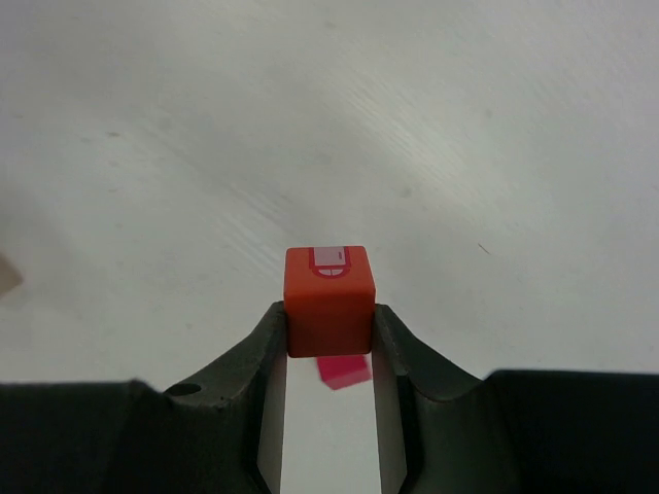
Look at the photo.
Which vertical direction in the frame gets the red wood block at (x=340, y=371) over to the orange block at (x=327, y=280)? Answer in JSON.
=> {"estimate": "up"}
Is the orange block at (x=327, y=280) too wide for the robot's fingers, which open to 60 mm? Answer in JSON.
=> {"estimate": false}
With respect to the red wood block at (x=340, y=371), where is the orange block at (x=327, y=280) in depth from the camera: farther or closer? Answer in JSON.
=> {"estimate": "closer"}
